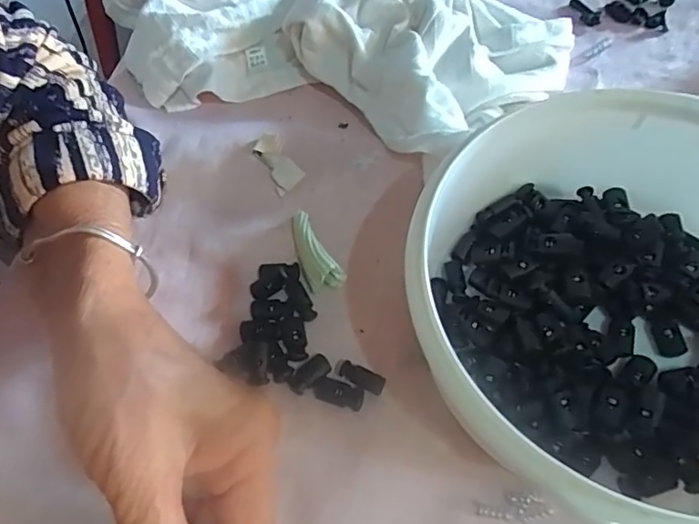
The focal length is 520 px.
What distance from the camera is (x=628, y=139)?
0.790 ft

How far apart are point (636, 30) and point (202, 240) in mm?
319

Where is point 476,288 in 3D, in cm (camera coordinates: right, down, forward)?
(6.1, 1.3, 26.0)

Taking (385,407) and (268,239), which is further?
(268,239)

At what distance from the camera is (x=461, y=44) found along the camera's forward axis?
0.31 m

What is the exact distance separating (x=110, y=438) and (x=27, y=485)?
0.09 m

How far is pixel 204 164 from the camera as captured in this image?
29.8cm

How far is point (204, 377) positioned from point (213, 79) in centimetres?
21.0

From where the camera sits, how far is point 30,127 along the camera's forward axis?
0.24 m

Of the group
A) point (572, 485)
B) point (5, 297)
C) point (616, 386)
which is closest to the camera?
point (572, 485)

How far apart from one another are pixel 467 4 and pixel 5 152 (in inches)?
11.02

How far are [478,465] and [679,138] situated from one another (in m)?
0.16

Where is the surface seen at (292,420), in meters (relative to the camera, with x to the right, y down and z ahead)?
(-0.026, 0.071, 0.233)

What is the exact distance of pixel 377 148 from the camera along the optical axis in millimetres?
305

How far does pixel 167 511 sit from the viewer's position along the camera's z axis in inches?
6.56

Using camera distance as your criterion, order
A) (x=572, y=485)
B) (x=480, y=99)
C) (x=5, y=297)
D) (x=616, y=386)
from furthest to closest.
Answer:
(x=480, y=99), (x=5, y=297), (x=616, y=386), (x=572, y=485)

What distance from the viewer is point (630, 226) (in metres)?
0.25

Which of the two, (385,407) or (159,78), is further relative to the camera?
(159,78)

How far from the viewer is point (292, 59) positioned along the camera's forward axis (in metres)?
0.35

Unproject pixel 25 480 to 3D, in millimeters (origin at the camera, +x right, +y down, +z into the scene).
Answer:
(-140, 94, 219)

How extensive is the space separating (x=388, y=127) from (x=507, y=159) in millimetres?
84

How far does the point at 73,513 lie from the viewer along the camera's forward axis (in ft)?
0.69

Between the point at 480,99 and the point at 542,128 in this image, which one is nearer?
the point at 542,128
